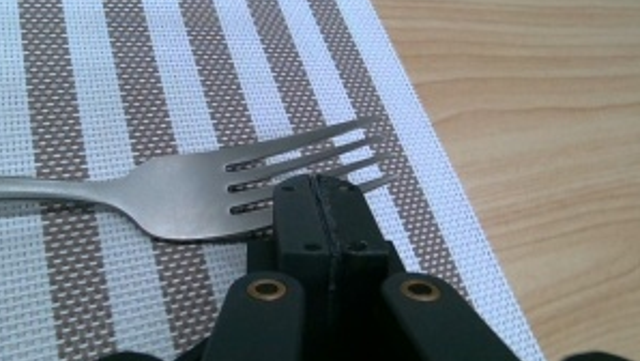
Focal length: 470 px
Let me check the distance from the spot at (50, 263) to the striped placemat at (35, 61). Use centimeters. Around 5.6 cm.
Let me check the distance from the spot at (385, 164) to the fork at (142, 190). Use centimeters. Around 7.1 cm.
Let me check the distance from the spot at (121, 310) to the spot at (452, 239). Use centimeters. Around 9.2 cm.
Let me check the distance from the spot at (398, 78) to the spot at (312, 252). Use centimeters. Around 10.1 cm.
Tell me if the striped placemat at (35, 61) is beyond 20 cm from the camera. Nope.
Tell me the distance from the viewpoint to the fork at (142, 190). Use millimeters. Around 110 mm.
